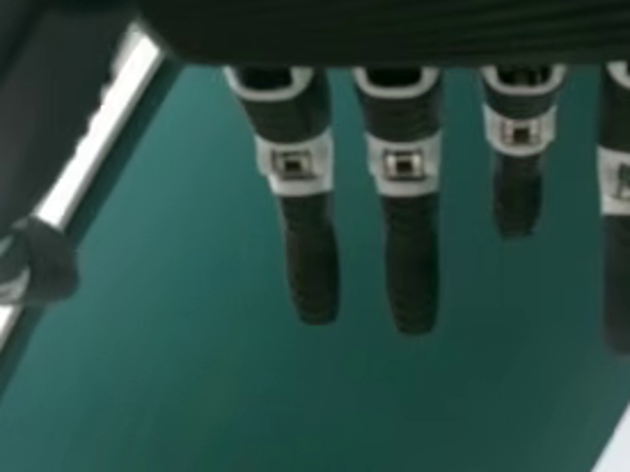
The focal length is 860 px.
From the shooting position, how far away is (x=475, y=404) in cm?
56.2

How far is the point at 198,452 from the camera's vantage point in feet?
2.008

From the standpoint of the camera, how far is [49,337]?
2.165 ft

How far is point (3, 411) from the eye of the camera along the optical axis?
0.665 m

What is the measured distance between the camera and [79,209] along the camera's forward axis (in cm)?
66.9

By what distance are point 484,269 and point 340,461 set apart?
0.166 metres

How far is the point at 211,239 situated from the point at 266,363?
10.1 cm

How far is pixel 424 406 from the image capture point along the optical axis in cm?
57.2

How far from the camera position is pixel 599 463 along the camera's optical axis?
516 millimetres

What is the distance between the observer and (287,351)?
0.606 metres

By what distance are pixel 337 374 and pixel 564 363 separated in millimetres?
156

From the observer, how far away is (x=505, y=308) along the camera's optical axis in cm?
56.8

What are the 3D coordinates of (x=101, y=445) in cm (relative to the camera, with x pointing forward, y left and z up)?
(63.4, 16.3, -15.5)

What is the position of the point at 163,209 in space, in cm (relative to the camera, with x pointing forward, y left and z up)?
(65.0, 11.5, 2.0)

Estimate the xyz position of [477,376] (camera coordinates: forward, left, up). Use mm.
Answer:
(565, -108, -94)
